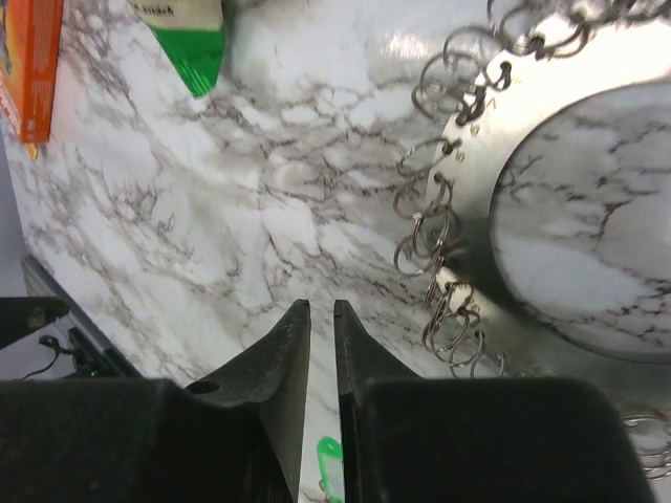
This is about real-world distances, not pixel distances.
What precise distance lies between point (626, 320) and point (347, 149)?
0.13 m

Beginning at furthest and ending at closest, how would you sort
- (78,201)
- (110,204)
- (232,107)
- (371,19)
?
(78,201) > (110,204) > (232,107) > (371,19)

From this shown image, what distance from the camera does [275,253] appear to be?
24.3 cm

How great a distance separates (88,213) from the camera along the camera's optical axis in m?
0.42

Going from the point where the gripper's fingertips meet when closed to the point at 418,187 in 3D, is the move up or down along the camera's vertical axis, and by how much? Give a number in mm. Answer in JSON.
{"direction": "up", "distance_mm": 47}

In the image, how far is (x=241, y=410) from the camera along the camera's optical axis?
1.95 inches

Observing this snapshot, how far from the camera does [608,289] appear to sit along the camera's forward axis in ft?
0.45

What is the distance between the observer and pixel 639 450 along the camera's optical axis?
144 millimetres

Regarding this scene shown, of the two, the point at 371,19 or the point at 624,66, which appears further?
the point at 371,19

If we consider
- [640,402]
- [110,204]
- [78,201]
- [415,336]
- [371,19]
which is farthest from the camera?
[78,201]

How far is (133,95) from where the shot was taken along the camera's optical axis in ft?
0.98

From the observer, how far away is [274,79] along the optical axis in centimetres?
20.7

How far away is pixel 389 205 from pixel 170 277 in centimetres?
22.7

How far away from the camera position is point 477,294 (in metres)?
0.17

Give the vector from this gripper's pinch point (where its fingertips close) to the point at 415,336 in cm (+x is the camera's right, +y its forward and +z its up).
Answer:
(4.2, 4.4, -1.9)

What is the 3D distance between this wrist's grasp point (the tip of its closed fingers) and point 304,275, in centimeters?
8.4

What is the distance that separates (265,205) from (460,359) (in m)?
0.13

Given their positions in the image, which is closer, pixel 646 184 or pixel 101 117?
pixel 646 184

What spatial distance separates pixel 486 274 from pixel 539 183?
0.04m

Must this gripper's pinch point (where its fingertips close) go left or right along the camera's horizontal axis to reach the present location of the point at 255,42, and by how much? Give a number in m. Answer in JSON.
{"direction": "left", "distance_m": 0.036}

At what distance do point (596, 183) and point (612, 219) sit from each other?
0.01 metres

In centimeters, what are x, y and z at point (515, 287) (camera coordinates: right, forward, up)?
(6.8, 15.6, -1.3)

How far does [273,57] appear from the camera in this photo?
0.669 feet

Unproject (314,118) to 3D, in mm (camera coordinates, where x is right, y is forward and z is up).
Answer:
(-12, 198, 65)

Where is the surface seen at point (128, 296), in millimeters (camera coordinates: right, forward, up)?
(-209, 408, -42)

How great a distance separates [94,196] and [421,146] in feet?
1.16

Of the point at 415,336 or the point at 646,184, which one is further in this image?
the point at 415,336
